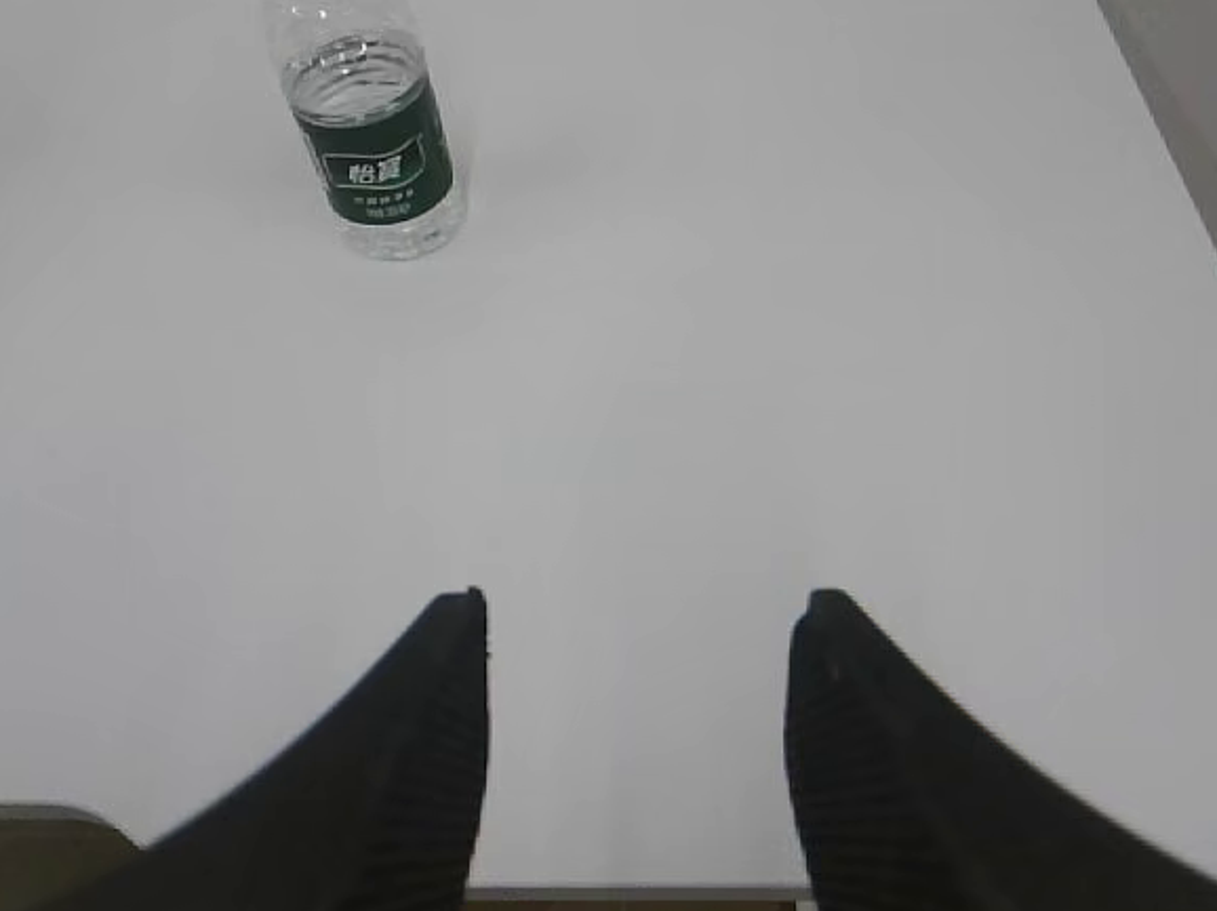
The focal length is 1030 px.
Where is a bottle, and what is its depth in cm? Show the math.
Pixel: (367, 123)
Edges: (294, 119), (427, 68)
Span in pixels = sqrt((427 - 294)^2 + (119 - 68)^2) = 142 px
Real span: about 5.8 cm
Distance = focal length * real span / span in pixels = 1030 * 5.8 / 142 = 42.1 cm
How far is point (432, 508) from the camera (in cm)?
39.5
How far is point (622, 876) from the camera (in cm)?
31.3
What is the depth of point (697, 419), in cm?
41.6
